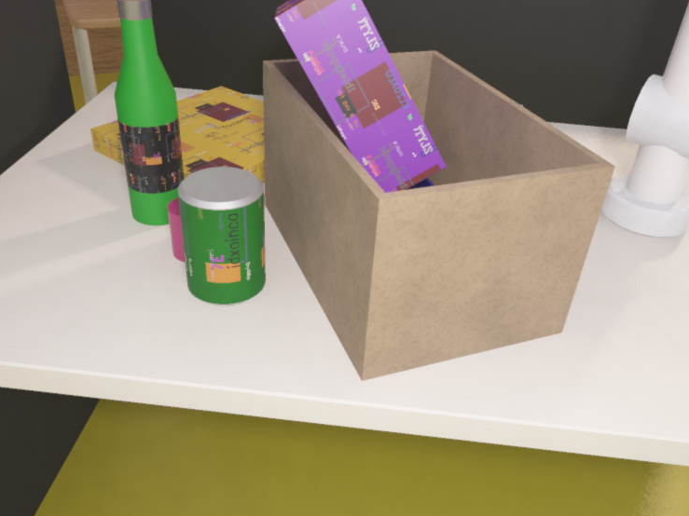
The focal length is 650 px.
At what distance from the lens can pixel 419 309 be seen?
0.507 meters

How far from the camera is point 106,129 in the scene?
0.833 meters

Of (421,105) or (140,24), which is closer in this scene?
(140,24)

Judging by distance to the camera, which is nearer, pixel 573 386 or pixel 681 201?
pixel 573 386

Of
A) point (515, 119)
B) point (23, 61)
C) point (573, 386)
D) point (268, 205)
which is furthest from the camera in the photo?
point (23, 61)

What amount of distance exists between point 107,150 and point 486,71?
26.98 inches

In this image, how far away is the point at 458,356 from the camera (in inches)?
21.94

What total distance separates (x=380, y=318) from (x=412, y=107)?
16.4cm

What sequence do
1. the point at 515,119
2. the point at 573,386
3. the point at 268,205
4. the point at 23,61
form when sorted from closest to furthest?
the point at 573,386 < the point at 515,119 < the point at 268,205 < the point at 23,61

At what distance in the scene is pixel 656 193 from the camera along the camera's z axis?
734 millimetres

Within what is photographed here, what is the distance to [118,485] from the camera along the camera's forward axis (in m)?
1.175

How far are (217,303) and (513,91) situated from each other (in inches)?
31.80

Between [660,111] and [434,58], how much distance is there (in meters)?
0.249

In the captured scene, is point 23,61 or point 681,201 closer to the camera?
point 681,201

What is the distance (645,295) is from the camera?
64.9cm

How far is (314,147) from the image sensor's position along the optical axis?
54.7 cm

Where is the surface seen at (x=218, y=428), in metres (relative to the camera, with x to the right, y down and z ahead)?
(-0.251, 0.342, 1.294)

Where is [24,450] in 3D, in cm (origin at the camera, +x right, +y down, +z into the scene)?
(-52.3, 31.5, 106.3)

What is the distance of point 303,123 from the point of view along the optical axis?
565 mm

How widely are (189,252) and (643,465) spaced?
3.584ft

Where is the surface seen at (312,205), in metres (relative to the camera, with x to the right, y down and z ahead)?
(-0.028, -0.047, 0.579)

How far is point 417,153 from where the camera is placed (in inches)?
20.04

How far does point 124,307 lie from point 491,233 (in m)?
0.334
